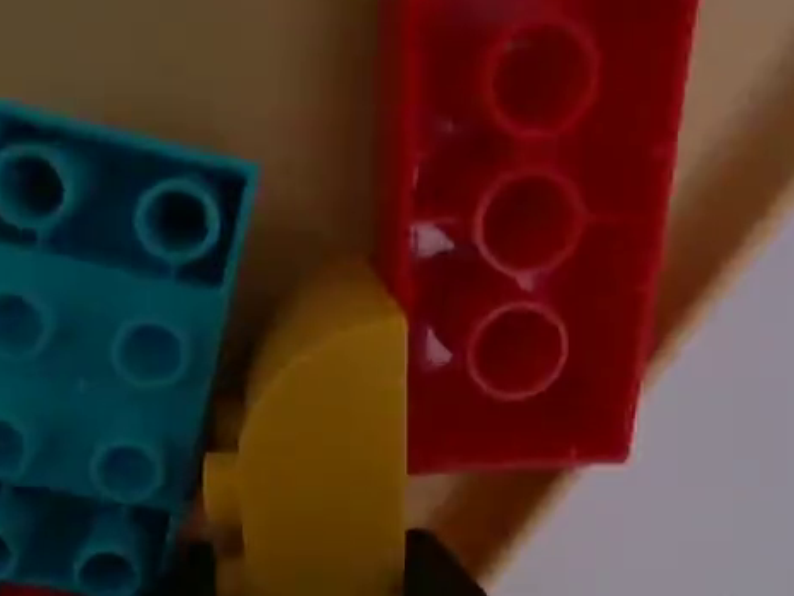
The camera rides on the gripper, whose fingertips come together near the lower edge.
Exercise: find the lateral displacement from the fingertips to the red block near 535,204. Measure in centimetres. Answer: right 2.7 cm
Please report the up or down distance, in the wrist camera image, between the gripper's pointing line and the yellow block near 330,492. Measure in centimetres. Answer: up 2.1 cm
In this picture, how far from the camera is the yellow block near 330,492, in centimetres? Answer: 7.8 cm
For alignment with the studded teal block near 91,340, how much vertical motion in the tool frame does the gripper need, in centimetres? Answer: up 3.6 cm
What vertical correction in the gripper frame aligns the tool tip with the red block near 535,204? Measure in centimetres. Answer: up 5.1 cm
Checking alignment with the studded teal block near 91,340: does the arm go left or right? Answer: left
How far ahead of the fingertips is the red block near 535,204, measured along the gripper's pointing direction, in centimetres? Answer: 0.9 cm
